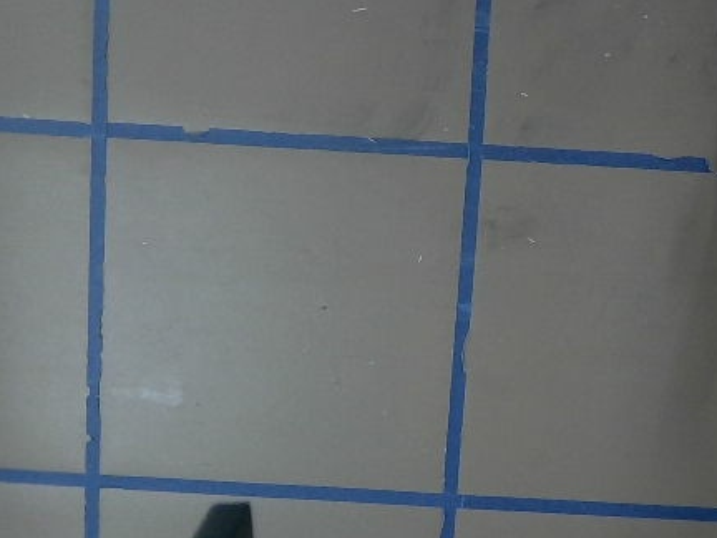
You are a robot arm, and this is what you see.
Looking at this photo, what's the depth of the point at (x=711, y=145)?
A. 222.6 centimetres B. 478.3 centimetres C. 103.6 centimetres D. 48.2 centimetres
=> D.
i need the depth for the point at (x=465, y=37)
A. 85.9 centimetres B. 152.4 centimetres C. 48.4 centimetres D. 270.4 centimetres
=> C.
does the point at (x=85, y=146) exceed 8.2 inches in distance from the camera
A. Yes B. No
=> A.
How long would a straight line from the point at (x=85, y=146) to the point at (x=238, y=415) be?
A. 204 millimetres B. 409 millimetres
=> A.
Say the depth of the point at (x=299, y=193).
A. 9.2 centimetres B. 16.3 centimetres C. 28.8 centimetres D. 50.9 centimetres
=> D.
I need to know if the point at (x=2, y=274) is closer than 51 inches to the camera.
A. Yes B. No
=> A.
